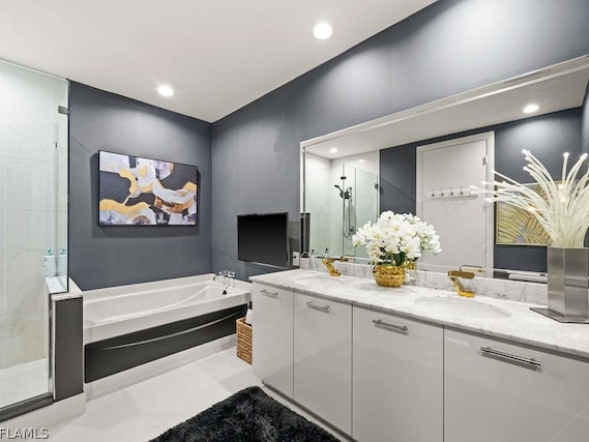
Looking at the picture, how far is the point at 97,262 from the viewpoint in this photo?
303 cm

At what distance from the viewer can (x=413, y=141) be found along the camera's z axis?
6.11 feet

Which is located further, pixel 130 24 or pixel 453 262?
pixel 130 24

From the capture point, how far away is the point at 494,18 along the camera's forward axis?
1.52m

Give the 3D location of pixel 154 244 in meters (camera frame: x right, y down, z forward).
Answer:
(-1.72, 0.29, 3.39)

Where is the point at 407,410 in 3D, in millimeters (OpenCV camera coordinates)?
(555, 925, 1284)

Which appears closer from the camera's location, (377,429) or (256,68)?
(377,429)

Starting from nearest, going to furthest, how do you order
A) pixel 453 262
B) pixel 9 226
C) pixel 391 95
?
pixel 453 262 < pixel 391 95 < pixel 9 226

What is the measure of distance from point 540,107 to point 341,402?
6.53 ft

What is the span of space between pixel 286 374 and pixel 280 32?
2.59m

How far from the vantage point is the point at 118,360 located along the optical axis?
2281 mm

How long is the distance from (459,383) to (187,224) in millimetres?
3361

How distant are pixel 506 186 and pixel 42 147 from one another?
357 cm

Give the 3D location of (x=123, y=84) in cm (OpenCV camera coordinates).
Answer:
(-180, -145, 291)

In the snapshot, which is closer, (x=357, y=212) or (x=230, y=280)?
(x=357, y=212)

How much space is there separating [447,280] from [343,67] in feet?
6.26

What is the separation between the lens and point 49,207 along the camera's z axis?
8.25ft

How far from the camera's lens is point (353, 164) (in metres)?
2.26

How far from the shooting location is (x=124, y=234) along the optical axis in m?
3.19

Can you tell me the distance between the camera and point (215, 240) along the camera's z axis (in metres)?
3.85

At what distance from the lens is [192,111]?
3.56 m

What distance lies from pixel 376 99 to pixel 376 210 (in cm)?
87

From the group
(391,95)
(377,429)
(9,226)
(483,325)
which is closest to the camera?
(483,325)
